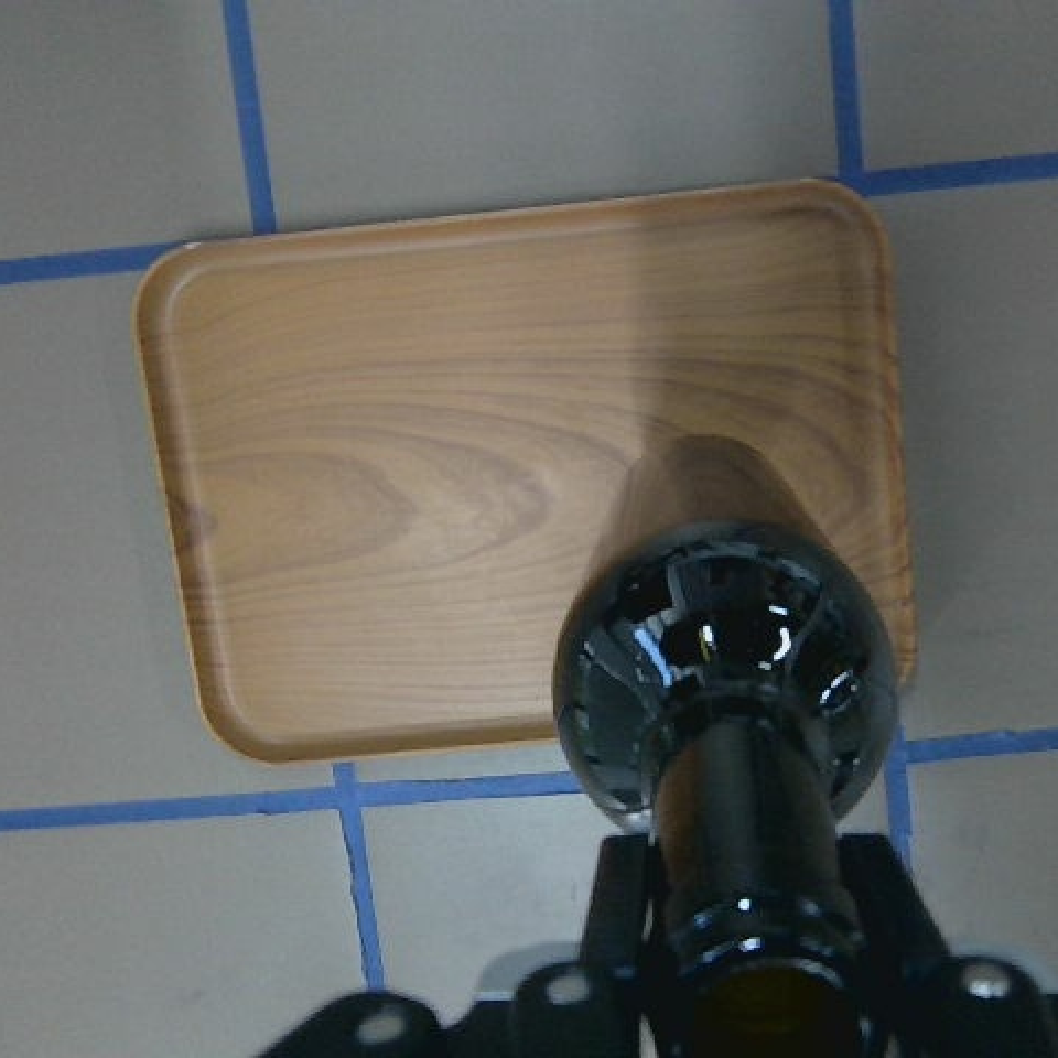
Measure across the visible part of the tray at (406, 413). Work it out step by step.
True span ≈ 31.1 cm
Edge pixels: (169, 512), (897, 435)
Span in pixels = √((897 − 169)² + (512 − 435)²) = 732 px
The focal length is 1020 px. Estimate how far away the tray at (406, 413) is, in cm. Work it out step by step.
Distance = focal length × true span / span in pixels = 1020 × 31.1 / 732 = 43.3 cm
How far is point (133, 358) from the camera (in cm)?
43.2
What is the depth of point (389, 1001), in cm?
10.8
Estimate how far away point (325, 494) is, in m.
0.44
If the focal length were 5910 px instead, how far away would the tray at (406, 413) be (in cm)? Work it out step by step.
Distance = focal length × true span / span in pixels = 5910 × 31.1 / 732 = 251.1 cm
